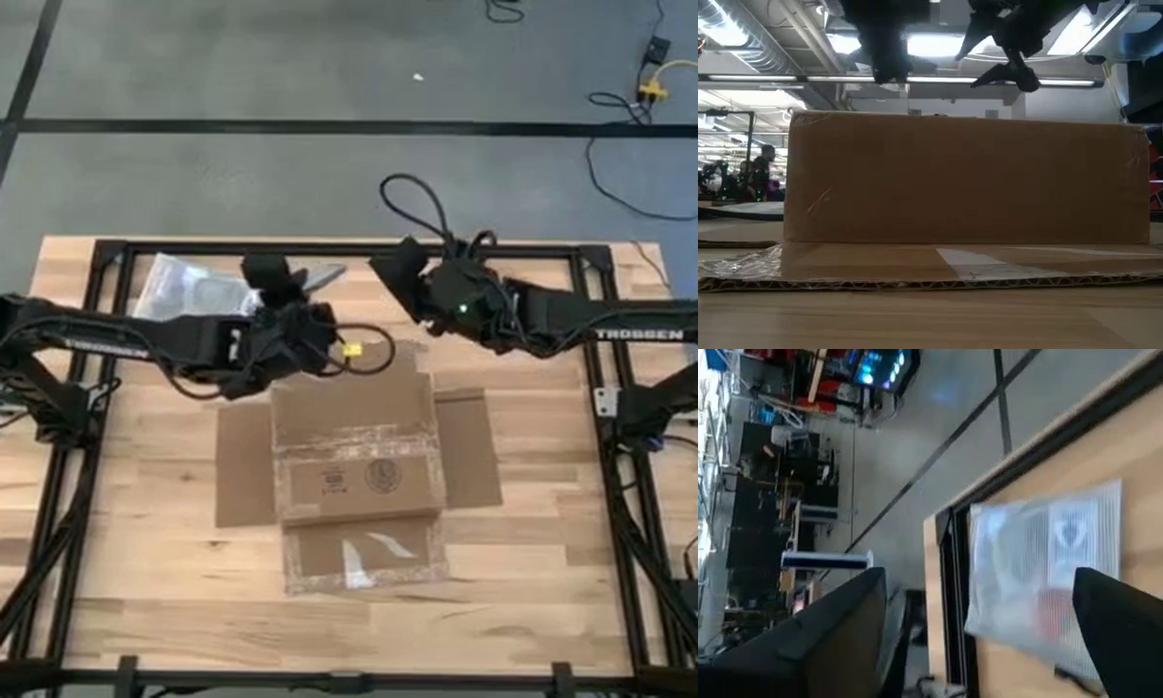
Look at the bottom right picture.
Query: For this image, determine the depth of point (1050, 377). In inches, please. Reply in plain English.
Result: Measured from the camera, point (1050, 377) is 66.5 inches away.
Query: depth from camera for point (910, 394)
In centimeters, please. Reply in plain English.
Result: From where the picture was taken, point (910, 394) is about 339.1 centimeters away.
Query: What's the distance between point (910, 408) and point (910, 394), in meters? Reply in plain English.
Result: As the crow flies, point (910, 408) to point (910, 394) is 0.141 meters.
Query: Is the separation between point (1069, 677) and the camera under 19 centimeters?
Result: Nope
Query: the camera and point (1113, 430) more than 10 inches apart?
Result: Yep
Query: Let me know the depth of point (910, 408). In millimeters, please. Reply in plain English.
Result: From where the picture was taken, point (910, 408) is about 3359 millimeters away.
